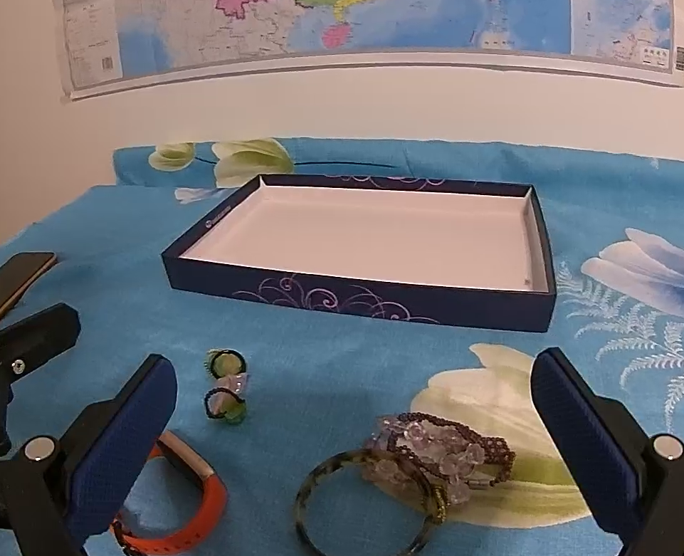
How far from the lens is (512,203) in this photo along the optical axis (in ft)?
1.334

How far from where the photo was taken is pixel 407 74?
46.7 cm

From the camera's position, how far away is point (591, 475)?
0.240 ft

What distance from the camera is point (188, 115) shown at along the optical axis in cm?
57.8

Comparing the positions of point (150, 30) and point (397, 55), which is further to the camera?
point (150, 30)

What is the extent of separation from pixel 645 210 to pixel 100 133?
0.815 meters

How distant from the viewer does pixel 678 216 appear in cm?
37.5

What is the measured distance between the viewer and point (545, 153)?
455 mm

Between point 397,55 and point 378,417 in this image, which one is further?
point 397,55

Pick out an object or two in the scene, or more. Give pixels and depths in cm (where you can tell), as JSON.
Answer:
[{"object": "mottled bangle", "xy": [364, 514]}, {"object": "dark blue tray", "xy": [349, 296], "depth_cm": 29.6}, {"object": "orange band watch", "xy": [188, 517]}, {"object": "purple bead bracelet", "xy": [440, 453]}, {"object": "phone", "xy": [2, 288], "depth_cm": 34.5}]

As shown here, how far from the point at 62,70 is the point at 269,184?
506 mm

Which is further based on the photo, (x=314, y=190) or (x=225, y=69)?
(x=225, y=69)

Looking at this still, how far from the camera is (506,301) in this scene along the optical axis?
262 mm

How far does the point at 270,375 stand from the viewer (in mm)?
261

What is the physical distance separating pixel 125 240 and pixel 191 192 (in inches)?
5.31

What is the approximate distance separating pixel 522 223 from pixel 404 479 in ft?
0.969

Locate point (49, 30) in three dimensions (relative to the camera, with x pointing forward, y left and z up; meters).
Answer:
(0.559, 0.534, 0.427)

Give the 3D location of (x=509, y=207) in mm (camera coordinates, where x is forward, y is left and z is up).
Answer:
(408, -167, 68)
